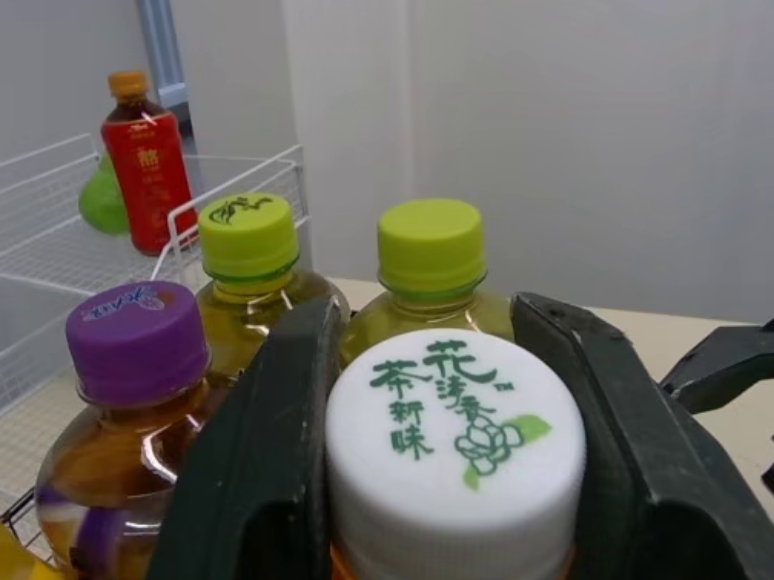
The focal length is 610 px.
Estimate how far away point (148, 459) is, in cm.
13.5
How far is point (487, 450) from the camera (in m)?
0.066
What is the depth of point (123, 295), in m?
0.139
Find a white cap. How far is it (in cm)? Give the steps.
Position in the image: (453, 451)
Edges: (329, 475), (582, 475)
Apparent size = 582 - 329 = 253 px
Physical size ≈ 2.8 cm
Depth = focal length * physical size / apparent size = 610 * 2.8 / 253 = 6.8 cm
